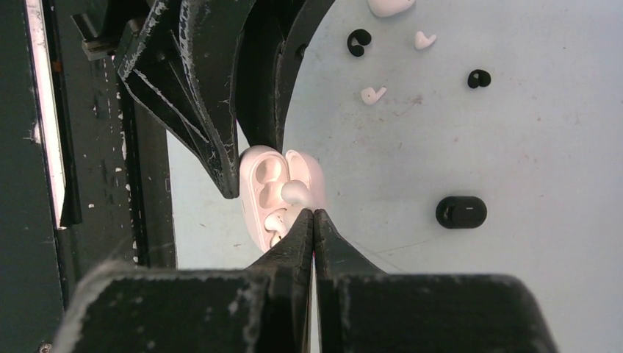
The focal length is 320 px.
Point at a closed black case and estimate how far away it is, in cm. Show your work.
Pixel: (460, 212)
Opposite edges: (436, 212), (486, 212)
Apparent span = 486 - 436 = 50 px
Real span ≈ 6.2 cm
Distance from the camera = focal length · real span / apparent span = 320 · 6.2 / 50 = 39.7 cm
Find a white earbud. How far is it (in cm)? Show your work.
Pixel: (294, 193)
Opposite edges: (296, 205), (301, 181)
Apparent span = √((301 - 296)² + (205 - 181)²) = 25 px
Real span ≈ 1.2 cm
Distance from the camera = focal length · real span / apparent span = 320 · 1.2 / 25 = 15.4 cm
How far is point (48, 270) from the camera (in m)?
0.267
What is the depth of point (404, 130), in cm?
35.9
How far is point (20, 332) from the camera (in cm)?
26.6
